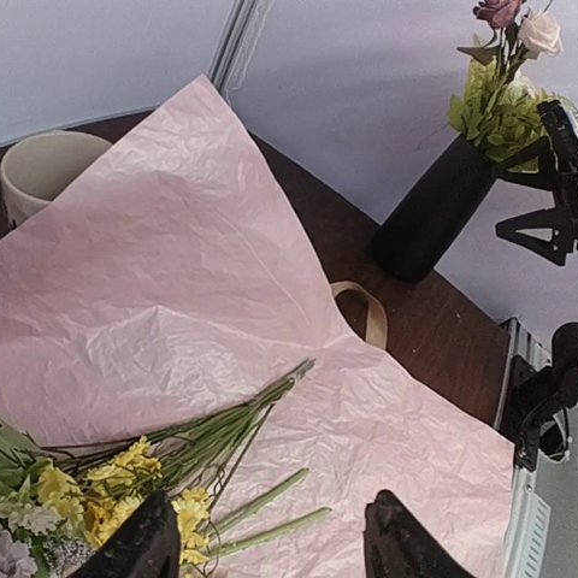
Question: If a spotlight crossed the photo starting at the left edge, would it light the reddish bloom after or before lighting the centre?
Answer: after

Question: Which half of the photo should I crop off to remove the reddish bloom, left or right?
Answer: right

